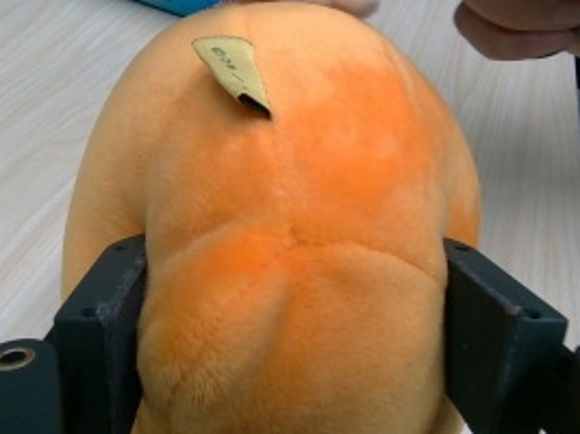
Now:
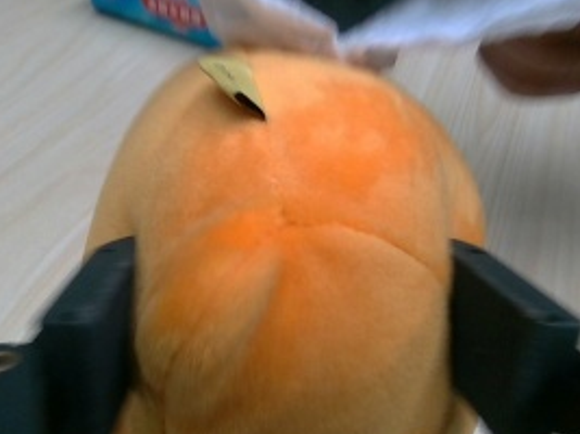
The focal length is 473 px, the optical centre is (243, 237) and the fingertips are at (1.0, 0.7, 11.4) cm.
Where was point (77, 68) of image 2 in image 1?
[47, 37]
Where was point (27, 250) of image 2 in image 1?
out of view
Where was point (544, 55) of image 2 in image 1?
[523, 4]
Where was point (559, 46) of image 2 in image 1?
out of view
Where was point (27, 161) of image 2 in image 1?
out of view
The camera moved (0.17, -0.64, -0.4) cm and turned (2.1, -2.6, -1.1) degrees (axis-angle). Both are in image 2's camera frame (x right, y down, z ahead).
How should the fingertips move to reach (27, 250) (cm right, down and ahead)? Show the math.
Same point in image 1: out of view, so can't triangulate
Estimated depth ≈ 21.0 cm
Right of the camera = (x − centre x) × depth / focal length = (27 − 243) × 21.0 / 473 = -9.6 cm
Down from the camera = (y − centre y) × depth / focal length = (250 − 237) × 21.0 / 473 = 0.6 cm
Offset = (right, down, depth) − fingertips = (-9.6, 0.6, 21.0) − (1.0, 0.7, 11.4) = (-10.6, -0.1, 9.6) cm
Would the fingertips close on that exact spot? no
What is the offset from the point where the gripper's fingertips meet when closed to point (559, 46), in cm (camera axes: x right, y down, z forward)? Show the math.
Same point in image 1: out of view, so can't triangulate
Estimated depth ≈ 16.1 cm
Right of the camera ≈ 10.9 cm
Down from the camera ≈ -6.6 cm
Offset = (right, down, depth) − fingertips = (10.9, -6.6, 16.1) − (1.0, 0.7, 11.4) = (9.9, -7.3, 4.7) cm
Would the fingertips close on that exact spot? no
